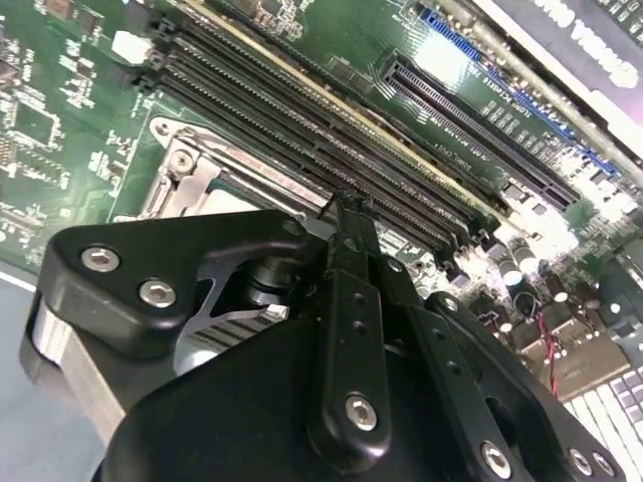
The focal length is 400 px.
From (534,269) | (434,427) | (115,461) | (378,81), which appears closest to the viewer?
(115,461)

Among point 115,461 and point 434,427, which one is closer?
point 115,461

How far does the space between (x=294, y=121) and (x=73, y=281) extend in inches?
4.00

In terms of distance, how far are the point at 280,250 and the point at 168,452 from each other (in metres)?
0.059

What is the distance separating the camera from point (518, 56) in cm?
7.0

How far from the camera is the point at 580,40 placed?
2.61 inches

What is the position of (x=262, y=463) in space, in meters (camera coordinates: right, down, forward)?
(-0.008, 0.031, 0.055)

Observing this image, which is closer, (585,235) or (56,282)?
(56,282)

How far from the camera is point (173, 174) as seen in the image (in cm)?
16.3

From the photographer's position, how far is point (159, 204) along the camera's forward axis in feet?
0.557

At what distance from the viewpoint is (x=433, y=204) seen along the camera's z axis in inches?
6.56

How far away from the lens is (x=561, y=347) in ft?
0.627

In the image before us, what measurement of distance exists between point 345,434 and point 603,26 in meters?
0.077

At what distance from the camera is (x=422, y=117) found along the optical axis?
14.5 cm

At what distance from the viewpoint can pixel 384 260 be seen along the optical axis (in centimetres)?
12.5

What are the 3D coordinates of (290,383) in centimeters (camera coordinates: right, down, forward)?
(-0.5, 2.5, 7.0)

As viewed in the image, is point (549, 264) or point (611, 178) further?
point (549, 264)

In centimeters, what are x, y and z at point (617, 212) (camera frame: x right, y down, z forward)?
(12.3, -1.1, 16.3)

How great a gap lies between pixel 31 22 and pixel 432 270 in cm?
18.4

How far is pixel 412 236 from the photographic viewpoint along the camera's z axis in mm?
174

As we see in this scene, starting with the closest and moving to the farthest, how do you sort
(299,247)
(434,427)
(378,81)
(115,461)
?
(115,461) < (434,427) < (299,247) < (378,81)

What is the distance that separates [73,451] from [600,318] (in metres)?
0.242

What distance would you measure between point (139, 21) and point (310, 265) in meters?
0.090
